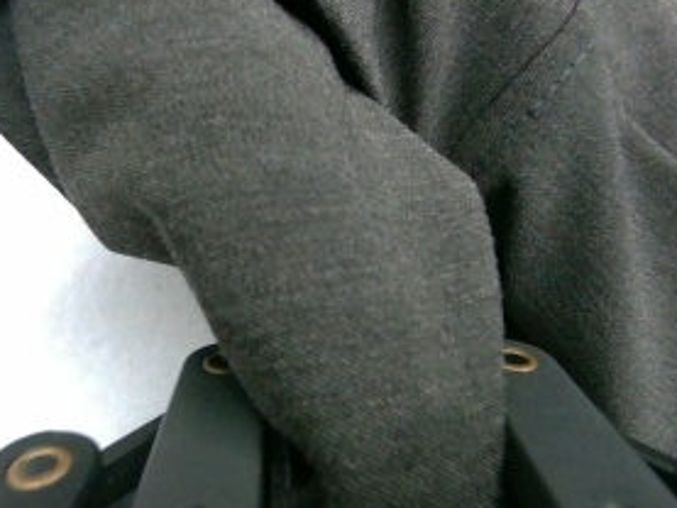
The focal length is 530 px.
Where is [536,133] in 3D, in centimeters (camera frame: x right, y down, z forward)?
(3.7, -2.3, 10.3)

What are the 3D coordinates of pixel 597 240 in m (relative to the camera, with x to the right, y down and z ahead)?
(0.049, -0.003, 0.105)

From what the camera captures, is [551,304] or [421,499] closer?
[421,499]

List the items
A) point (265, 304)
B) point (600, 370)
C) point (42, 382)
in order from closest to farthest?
point (265, 304) → point (600, 370) → point (42, 382)

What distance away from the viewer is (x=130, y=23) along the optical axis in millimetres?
66

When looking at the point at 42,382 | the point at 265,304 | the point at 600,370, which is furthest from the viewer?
the point at 42,382

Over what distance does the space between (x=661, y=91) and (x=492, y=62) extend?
0.054m

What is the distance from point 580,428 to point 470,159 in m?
0.055

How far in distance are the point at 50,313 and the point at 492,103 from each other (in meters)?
0.133

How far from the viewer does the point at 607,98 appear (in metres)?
0.105

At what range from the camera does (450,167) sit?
75mm

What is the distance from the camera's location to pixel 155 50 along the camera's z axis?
0.065m

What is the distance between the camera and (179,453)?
61 mm

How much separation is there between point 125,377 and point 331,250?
120 millimetres

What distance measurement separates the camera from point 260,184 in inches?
2.48

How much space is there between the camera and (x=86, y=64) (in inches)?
2.62

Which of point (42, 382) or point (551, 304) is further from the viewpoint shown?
point (42, 382)

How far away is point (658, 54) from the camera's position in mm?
130

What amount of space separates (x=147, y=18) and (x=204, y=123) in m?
0.017

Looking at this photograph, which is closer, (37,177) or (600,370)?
(600,370)

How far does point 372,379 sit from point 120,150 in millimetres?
43

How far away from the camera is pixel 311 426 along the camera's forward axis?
0.062 meters

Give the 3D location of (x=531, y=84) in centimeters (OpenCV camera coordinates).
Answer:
(3.6, -3.2, 10.1)
